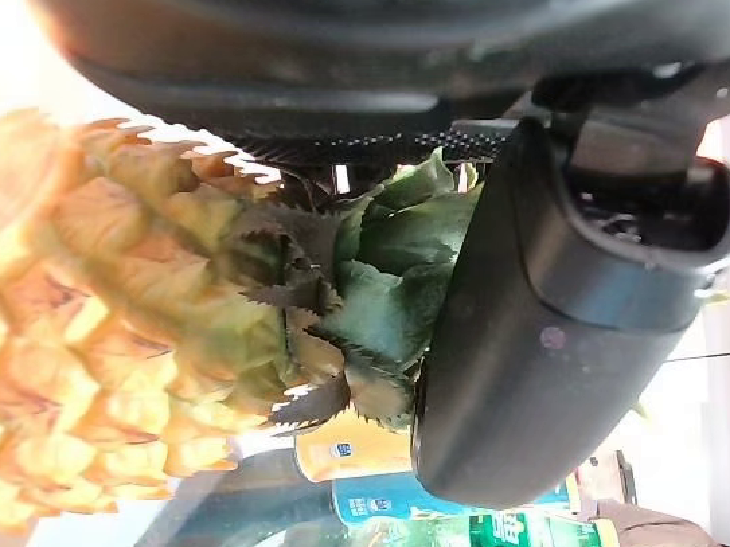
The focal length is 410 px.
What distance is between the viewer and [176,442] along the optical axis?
3.48 inches

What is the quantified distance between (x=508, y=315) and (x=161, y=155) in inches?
2.97

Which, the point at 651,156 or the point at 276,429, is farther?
the point at 276,429

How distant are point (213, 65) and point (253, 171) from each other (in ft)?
0.136

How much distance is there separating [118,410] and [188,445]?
0.67 inches

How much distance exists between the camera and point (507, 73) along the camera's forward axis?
1.97 inches

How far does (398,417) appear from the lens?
0.092 m

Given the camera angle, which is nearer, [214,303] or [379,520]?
[214,303]

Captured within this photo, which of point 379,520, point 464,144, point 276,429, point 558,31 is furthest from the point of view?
point 379,520

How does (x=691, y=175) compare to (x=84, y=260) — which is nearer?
(x=691, y=175)

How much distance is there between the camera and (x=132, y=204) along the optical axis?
82 millimetres

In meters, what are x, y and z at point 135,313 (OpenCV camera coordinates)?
(-0.042, 0.008, 0.079)

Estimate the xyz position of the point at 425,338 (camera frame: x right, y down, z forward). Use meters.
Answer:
(0.013, 0.014, 0.084)

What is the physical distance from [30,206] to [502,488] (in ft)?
0.349

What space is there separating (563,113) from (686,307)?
3.0 centimetres

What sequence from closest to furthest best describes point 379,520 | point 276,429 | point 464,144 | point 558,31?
point 558,31 < point 464,144 < point 276,429 < point 379,520

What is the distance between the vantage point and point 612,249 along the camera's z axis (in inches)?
1.89

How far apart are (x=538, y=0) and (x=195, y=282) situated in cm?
7.1

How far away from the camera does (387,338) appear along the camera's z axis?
0.084 metres

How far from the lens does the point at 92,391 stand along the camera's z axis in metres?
0.078

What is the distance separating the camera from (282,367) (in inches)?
3.45

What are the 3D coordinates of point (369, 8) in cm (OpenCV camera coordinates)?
(0.1, -2.9, 4.5)

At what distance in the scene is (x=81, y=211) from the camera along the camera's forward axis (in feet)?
0.261
